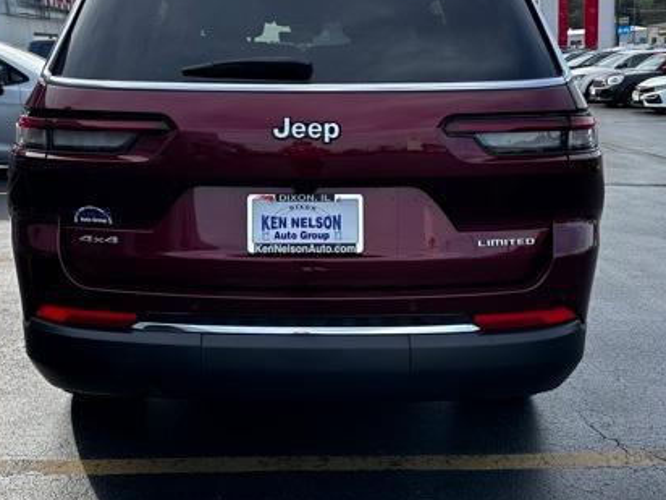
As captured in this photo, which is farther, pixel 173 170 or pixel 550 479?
pixel 550 479

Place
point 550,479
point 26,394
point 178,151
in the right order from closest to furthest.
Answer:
point 178,151
point 550,479
point 26,394

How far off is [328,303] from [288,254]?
0.65 ft

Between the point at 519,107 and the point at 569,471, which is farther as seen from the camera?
the point at 569,471

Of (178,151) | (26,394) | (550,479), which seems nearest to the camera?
(178,151)

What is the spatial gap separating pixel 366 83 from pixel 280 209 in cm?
47

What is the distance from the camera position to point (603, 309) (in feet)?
16.6

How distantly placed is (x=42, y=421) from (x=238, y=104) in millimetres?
1834

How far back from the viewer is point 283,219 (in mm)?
2463

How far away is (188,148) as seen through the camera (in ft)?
7.92

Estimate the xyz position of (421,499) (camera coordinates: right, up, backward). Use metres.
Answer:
(0.31, -0.88, -2.96)

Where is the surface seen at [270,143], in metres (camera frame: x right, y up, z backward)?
(-0.19, 0.32, -2.40)

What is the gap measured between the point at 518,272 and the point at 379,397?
1.92ft

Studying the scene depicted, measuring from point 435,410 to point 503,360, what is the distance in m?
1.14

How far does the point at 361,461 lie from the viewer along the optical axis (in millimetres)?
3212

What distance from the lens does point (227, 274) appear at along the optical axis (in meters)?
2.48

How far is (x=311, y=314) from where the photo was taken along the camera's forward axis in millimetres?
2528

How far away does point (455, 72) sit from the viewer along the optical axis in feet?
8.40

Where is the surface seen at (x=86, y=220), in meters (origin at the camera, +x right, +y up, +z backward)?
(-0.77, 0.09, -2.50)

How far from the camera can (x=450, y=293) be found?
2544 mm

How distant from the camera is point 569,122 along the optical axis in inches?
101

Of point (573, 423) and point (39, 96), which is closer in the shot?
point (39, 96)

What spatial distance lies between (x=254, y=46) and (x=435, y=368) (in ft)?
3.80
